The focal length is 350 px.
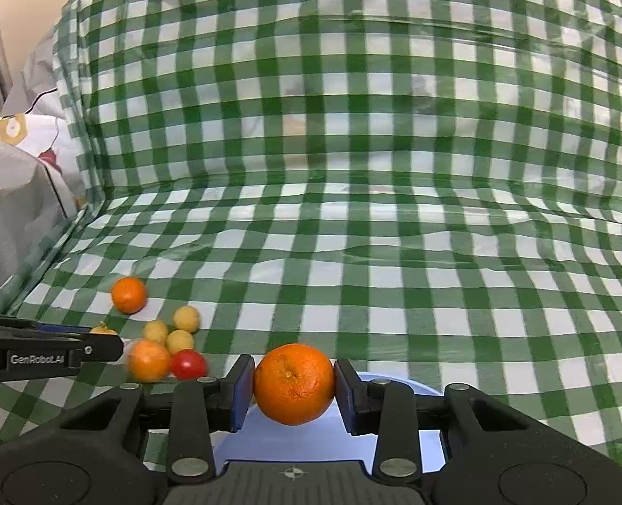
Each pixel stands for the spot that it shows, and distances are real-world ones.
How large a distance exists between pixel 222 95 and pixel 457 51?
346mm

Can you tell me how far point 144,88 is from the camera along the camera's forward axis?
1.544 ft

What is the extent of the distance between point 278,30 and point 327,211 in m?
0.27

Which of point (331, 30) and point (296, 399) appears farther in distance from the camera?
point (331, 30)

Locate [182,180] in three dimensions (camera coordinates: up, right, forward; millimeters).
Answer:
(119, -207, 541)

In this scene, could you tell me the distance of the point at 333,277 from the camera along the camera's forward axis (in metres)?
0.36

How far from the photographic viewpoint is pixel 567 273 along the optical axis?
0.34 m

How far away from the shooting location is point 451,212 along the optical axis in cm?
43.5

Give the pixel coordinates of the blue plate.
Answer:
(345, 442)

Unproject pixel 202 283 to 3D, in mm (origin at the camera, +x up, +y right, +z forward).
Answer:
(-33, -117, 369)

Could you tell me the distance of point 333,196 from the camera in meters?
0.48

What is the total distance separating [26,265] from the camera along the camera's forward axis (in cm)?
37.2

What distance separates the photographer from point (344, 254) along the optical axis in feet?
1.28

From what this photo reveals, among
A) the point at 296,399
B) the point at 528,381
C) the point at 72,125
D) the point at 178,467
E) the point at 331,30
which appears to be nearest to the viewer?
the point at 178,467

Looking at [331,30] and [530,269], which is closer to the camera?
[530,269]

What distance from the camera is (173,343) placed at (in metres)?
0.29

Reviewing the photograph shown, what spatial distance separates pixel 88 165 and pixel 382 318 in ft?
1.65

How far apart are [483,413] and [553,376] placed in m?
0.26
